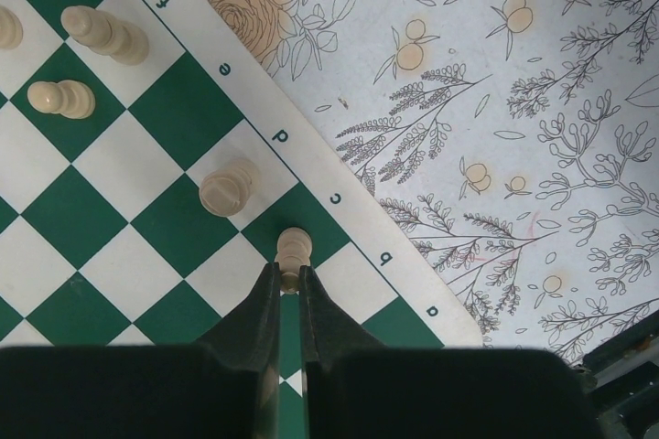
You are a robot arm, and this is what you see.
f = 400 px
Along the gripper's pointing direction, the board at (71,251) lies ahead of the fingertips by 2.9 cm.
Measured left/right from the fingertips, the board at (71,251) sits 10.7 cm to the left.
